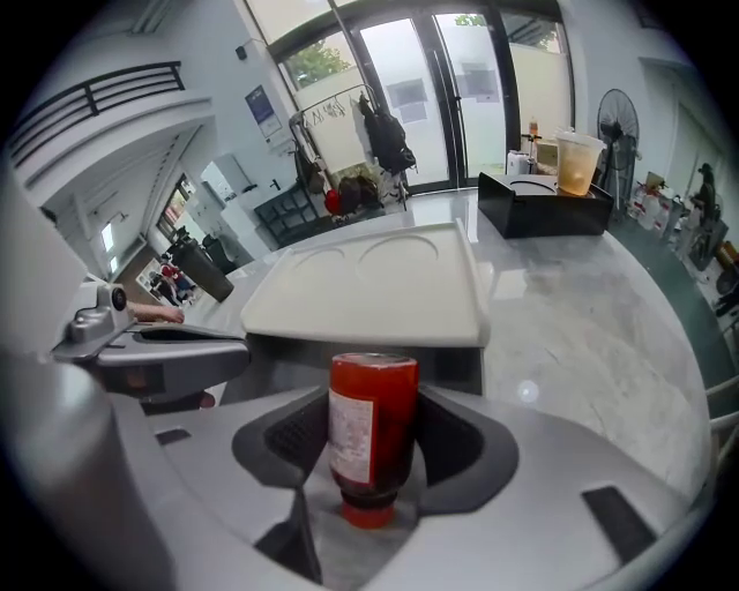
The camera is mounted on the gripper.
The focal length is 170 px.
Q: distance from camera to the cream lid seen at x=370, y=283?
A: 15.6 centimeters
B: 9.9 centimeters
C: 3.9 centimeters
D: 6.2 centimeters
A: A
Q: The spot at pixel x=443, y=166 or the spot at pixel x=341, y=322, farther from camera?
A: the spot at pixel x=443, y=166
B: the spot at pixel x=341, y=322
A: A
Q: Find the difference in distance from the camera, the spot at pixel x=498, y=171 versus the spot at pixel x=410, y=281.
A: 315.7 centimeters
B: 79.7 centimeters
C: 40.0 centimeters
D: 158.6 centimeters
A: D
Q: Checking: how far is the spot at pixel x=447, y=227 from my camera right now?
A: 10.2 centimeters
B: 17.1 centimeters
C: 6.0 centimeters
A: B
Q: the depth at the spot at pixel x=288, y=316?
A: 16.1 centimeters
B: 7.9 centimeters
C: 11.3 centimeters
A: A
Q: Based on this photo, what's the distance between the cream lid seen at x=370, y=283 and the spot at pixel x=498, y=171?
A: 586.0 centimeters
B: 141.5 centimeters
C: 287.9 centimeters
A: C
